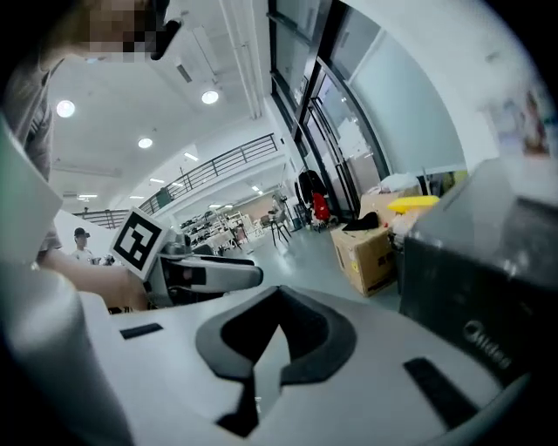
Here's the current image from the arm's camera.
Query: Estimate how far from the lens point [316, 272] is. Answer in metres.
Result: 1.50 meters.
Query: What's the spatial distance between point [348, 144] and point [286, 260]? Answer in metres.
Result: 2.02 meters.
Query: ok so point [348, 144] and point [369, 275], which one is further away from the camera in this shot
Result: Point [348, 144].
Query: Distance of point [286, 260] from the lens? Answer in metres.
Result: 2.18 meters.
